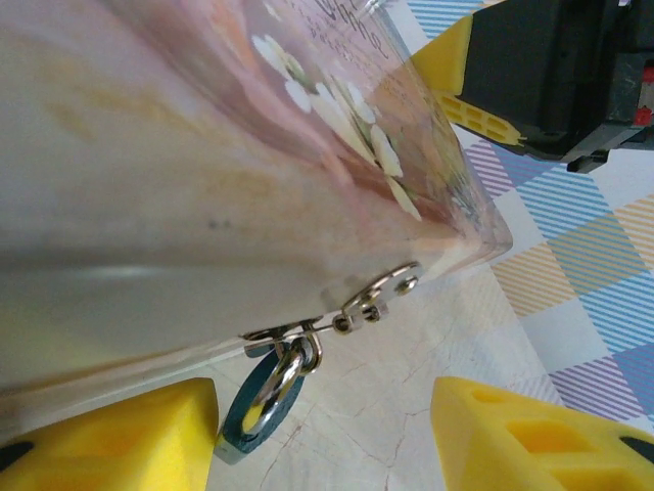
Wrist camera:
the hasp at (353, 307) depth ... 8 cm
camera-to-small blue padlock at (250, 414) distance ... 9 cm
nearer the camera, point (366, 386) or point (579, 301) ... Point (366, 386)
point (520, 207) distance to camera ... 58 cm
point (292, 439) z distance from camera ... 14 cm
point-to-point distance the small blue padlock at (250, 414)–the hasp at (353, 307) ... 3 cm
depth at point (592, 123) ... 15 cm
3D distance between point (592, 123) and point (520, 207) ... 48 cm
